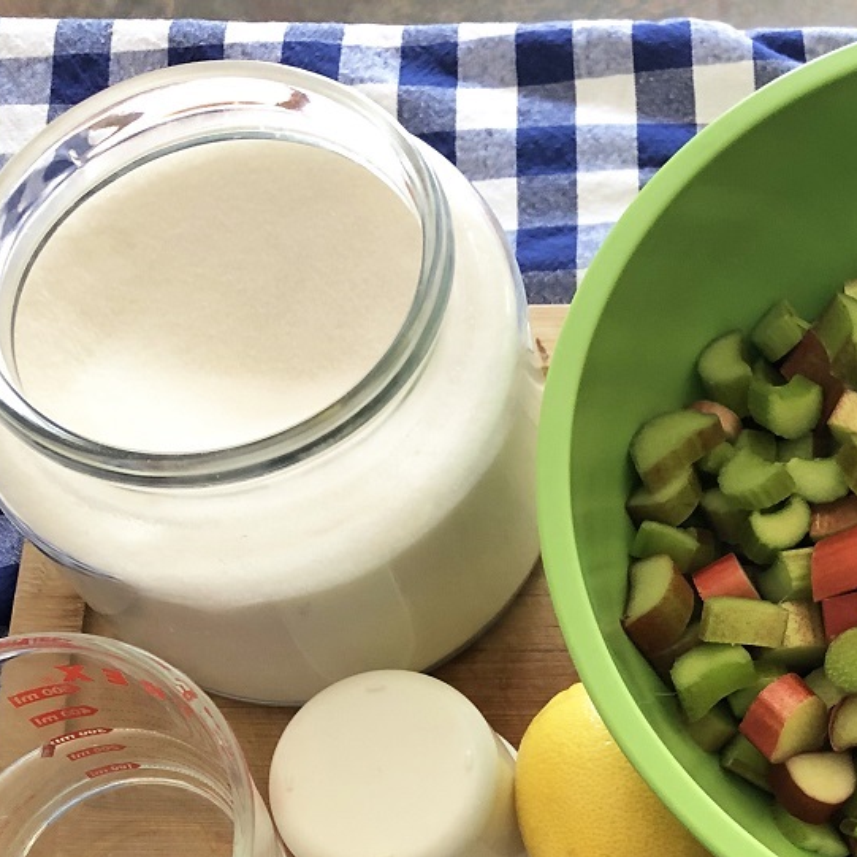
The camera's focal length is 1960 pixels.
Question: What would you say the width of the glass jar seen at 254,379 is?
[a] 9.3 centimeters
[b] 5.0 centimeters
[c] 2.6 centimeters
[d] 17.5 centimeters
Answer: d

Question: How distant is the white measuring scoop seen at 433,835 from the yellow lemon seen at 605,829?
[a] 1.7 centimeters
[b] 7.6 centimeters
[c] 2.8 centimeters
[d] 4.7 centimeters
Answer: d

